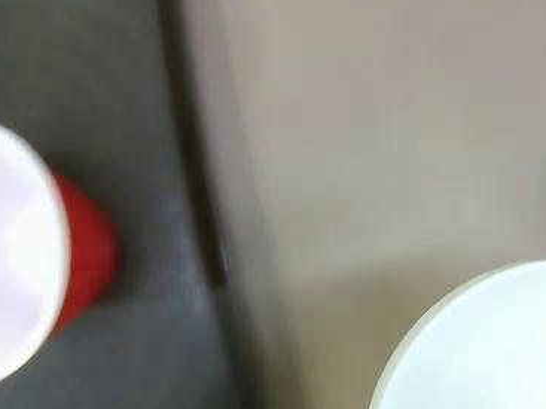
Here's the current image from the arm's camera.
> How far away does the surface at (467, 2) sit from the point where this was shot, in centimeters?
29.2 cm
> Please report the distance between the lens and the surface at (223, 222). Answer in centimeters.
28.2 cm
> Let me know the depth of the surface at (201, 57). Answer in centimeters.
28.3 cm
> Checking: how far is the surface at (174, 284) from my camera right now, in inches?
11.0 in
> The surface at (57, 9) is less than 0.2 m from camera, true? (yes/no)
no
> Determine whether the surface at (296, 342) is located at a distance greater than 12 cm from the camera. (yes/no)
yes
